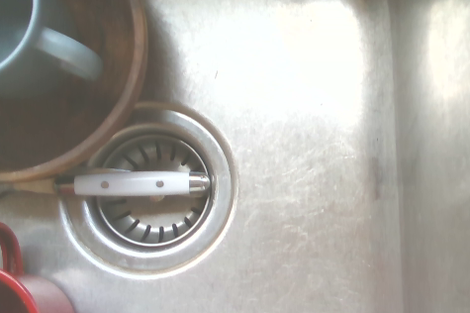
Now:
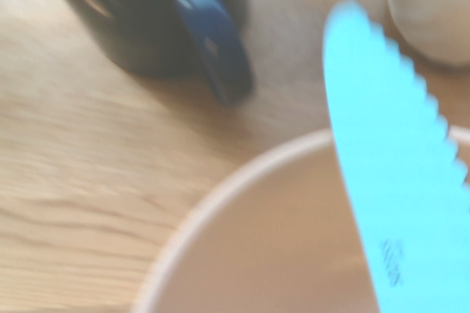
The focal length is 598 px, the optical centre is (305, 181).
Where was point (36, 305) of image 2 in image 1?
out of view
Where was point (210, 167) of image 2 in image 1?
out of view
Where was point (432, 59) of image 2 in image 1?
out of view
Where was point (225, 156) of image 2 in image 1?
out of view
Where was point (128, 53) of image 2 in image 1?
out of view
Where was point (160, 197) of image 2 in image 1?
out of view
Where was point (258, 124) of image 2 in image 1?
out of view
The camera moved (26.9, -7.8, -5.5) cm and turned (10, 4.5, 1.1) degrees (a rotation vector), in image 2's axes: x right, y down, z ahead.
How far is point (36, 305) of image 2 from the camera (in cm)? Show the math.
Match in image 1: out of view, so can't triangulate
Depth by eye ≈ 29.2 cm
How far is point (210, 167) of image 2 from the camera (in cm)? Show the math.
Match in image 1: out of view, so can't triangulate
Depth by eye ≈ 31.5 cm
